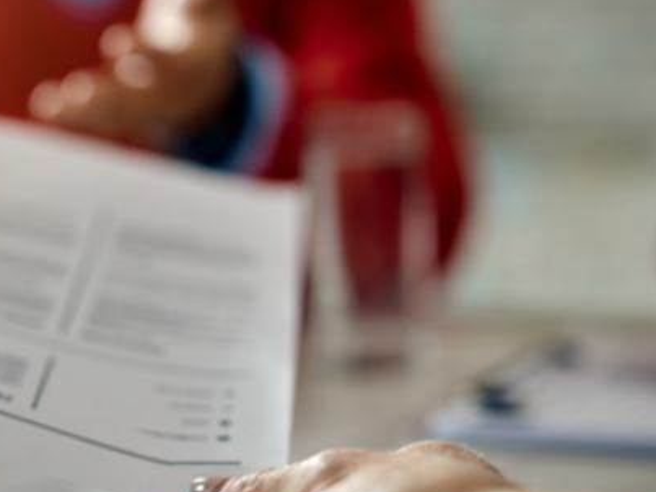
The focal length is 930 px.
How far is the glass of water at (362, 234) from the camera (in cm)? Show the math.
Endpoints: (366, 102), (377, 366)
True size ~ 18.9 cm
Size in the image = sqrt((377 - 366)**2 + (366 - 102)**2) = 264 px
Distance = focal length * true size / size in the image = 930 * 18.9 / 264 = 66.6 cm
